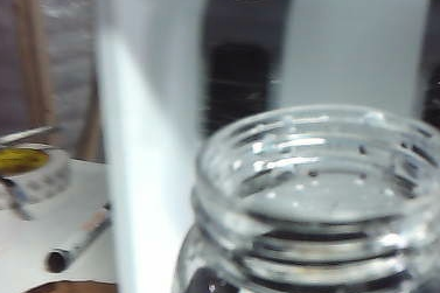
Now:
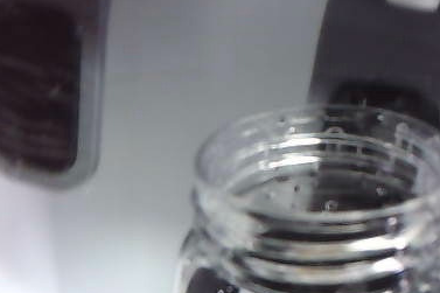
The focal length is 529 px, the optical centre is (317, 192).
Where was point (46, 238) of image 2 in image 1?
hidden
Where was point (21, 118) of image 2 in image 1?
[227, 116]
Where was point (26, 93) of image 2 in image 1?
[232, 100]
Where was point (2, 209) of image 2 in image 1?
[186, 193]
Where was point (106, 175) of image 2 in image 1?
hidden
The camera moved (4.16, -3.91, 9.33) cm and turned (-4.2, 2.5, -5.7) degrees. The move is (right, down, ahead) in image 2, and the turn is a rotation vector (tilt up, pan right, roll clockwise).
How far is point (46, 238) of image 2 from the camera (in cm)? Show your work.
In image 1: hidden, so can't triangulate
Depth ≈ 24.7 cm
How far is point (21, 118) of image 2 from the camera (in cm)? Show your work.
In image 1: (227, 116)
Lens distortion: small
Without the rotation = (227, 116) rotated by (4.2, -2.5, 5.7) degrees = (212, 65)
Disparity in x = 212 - 21 = 191 px
Pixels from centre = 212 - 317 = -105 px
Depth = (focal length * move right - pixels from centre * move ahead) / disparity = (529 * 4.16 - (-105) * 9.33) / 191 = (2200.64 - (-979.65)) / 191 = 3180.29 / 191 = 16.7 cm
